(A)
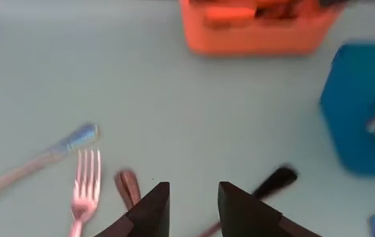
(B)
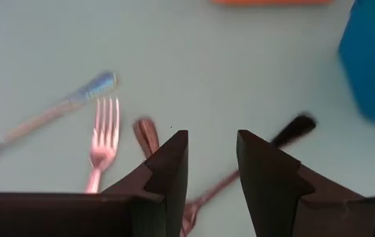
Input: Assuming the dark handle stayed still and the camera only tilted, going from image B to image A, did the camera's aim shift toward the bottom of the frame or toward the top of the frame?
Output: toward the top of the frame
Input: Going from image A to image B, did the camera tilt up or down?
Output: down
